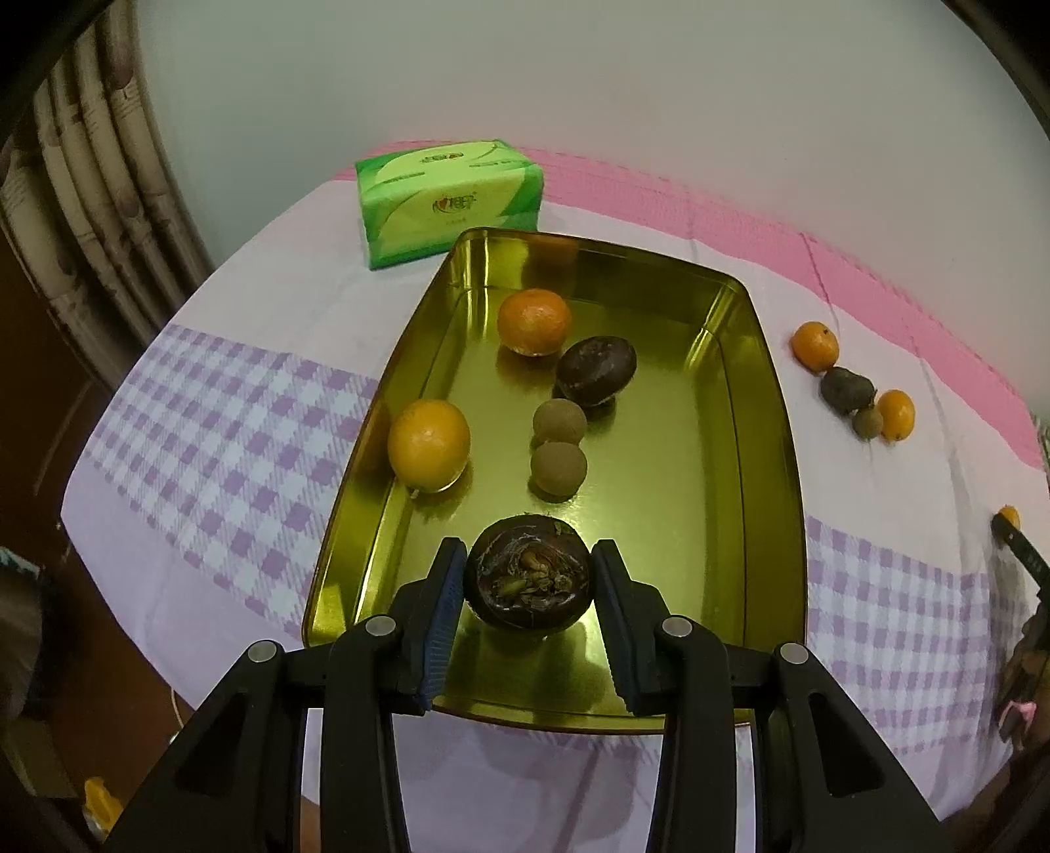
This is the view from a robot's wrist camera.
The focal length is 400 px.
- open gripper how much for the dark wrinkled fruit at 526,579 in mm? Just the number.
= 34
